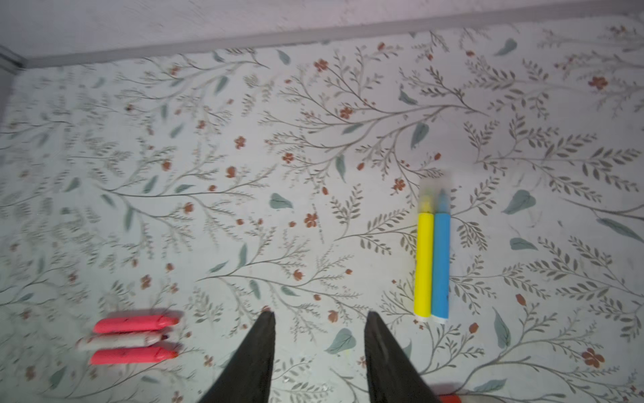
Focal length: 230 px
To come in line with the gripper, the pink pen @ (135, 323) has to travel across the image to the right.
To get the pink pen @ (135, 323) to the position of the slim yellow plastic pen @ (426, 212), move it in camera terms 0.337 m to the right, 0.131 m up and 0.041 m back.
